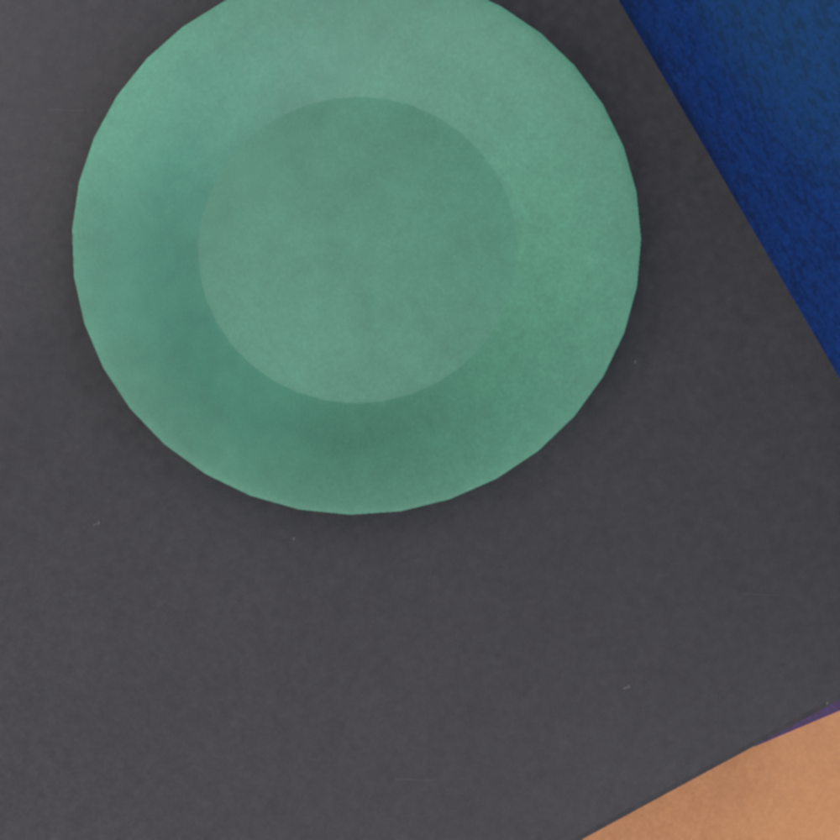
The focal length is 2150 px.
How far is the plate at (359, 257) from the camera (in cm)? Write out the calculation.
Physical size ≈ 22.5 cm
Edges: (73, 257), (638, 257)
Size in the image = 638 − 73 = 565 px
Depth = focal length × physical size ÷ size in the image = 2150 × 22.5 ÷ 565 = 85.6 cm
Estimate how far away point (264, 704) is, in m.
0.837
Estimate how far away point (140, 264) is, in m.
0.862
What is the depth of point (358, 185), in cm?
87.9
